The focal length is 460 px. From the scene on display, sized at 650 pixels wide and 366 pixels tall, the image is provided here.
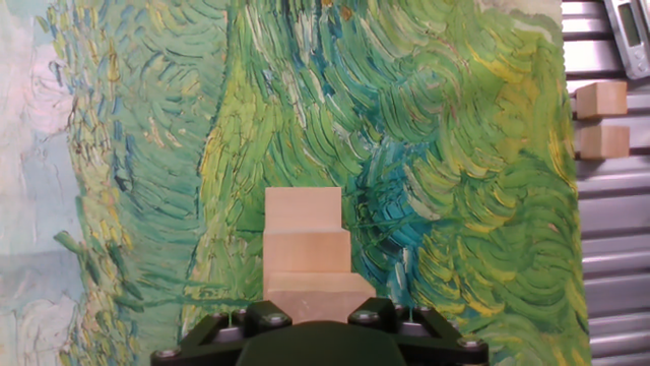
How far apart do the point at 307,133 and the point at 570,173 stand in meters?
0.261

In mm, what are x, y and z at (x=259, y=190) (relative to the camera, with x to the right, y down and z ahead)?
(-61, 10, 412)

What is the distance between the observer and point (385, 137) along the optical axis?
42.9 centimetres

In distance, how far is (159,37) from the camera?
15.97 inches

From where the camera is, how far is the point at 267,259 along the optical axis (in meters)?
0.294

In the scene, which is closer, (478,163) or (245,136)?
(245,136)

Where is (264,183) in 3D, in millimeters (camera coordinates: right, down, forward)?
(-57, 4, 413)

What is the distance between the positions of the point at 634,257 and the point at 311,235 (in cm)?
35.7

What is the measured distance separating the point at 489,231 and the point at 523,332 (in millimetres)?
102

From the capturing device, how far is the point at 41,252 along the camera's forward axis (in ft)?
1.268

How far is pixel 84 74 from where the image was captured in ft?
1.302

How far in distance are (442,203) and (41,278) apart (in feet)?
1.170

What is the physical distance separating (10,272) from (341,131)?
0.305m

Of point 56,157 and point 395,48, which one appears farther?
point 395,48

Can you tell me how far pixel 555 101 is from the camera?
45.2 centimetres

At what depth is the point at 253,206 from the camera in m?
0.410

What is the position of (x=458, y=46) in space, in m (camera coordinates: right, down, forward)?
(0.125, -0.127, 0.440)

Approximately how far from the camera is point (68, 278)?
1.274 ft

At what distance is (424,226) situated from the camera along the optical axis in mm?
429

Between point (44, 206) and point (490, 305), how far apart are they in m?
0.406
